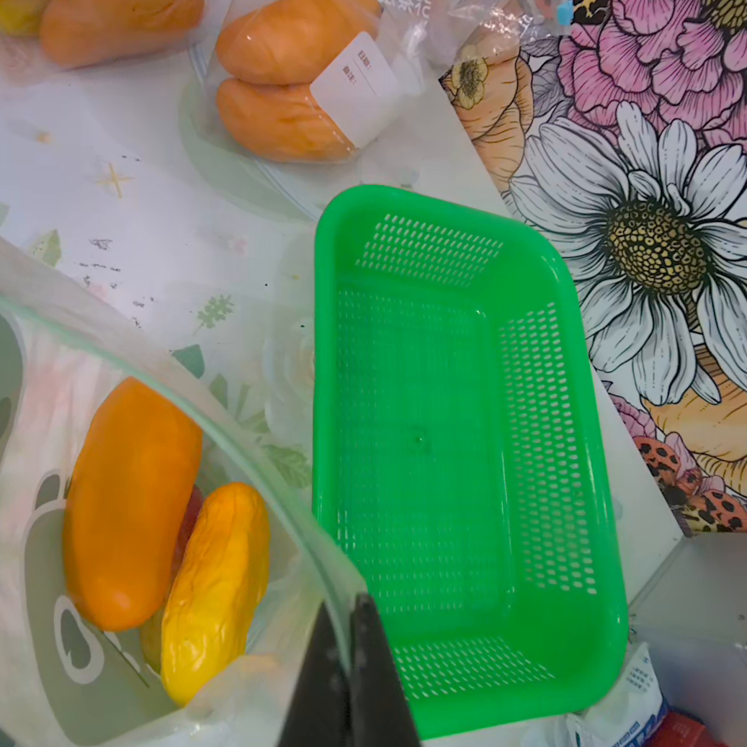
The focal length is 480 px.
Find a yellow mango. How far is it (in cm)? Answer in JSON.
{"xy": [215, 578], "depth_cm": 26.8}
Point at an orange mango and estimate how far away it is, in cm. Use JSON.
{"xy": [122, 502], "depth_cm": 28.2}
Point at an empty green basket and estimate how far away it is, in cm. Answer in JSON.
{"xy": [460, 448], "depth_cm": 47.3}
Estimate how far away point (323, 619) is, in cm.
8.7
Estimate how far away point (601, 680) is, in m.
0.358
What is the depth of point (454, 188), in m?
0.573
